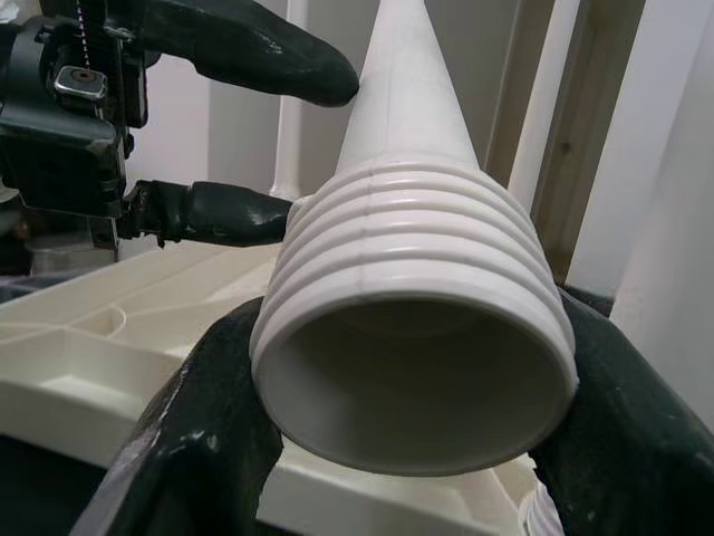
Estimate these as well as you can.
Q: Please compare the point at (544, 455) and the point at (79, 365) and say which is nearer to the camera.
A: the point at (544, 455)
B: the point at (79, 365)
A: A
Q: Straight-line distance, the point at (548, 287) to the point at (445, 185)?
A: 2.0cm.
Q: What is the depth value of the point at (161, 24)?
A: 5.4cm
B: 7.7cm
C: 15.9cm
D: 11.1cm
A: D
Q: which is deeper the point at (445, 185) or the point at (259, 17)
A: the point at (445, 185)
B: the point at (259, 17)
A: B
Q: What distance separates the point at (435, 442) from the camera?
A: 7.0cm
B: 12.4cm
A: A
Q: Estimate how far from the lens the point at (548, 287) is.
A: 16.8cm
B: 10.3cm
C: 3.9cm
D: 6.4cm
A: D
